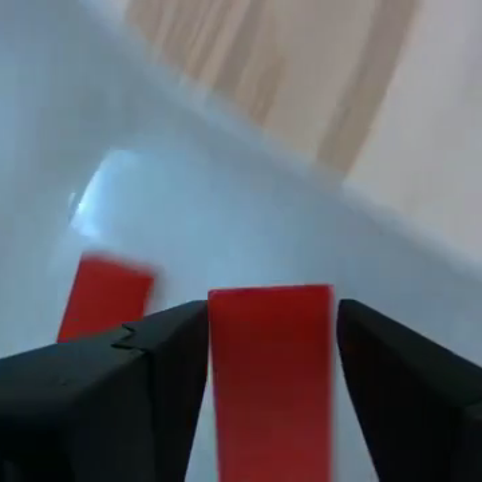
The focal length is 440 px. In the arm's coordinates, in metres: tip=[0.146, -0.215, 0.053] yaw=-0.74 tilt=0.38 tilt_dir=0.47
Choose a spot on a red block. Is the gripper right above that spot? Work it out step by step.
Red block: pixel (272, 328)
Spot straight below the gripper: (273, 321)
Offset right in the picture: about -0.003 m
Offset up in the picture: about 0.000 m
Picture right, in the arm's axes = (cos(yaw), sin(yaw)) = (cos(-0.74), sin(-0.74)) = (0.738, -0.674)
Picture up, in the arm's axes = (-sin(yaw), cos(yaw)) = (0.674, 0.738)
Move = offset right * picture right + offset up * picture up = -0.003 * (0.738, -0.674) + 0.000 * (0.674, 0.738) = (-0.002, 0.002) m
Goal = tip + move = (0.146, -0.215) + (-0.002, 0.002) = (0.144, -0.213) m
Distance to move = sqrt((-0.002)^2 + 0.002^2) = 0.003 m
Lined up (within 0.02 m)? 0.003 < 0.02, so yes
